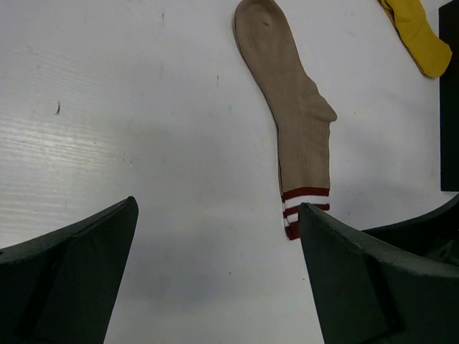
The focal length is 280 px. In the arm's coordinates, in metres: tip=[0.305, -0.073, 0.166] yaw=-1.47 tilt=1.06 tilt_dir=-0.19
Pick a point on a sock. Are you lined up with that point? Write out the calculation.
Sock: at (303, 115)
Going straight down, the gripper lands at: (155, 204)
Error right in the image ~ 0.185 m
Error up in the image ~ 0.119 m
Image right, in the arm's axes = (cos(yaw), sin(yaw)) = (cos(-1.47), sin(-1.47)) = (0.101, -0.995)
Image up, in the arm's axes = (-sin(yaw), cos(yaw)) = (0.995, 0.101)
Move = error right * image right + error up * image up = 0.185 * (0.101, -0.995) + 0.119 * (0.995, 0.101) = (0.137, -0.172) m
Target = tip + move = (0.305, -0.073) + (0.137, -0.172) = (0.442, -0.245) m
Length of the move = sqrt(0.137**2 + (-0.172)**2) = 0.220 m
Lined up (within 0.02 m)? 0.220 >= 0.02, so no
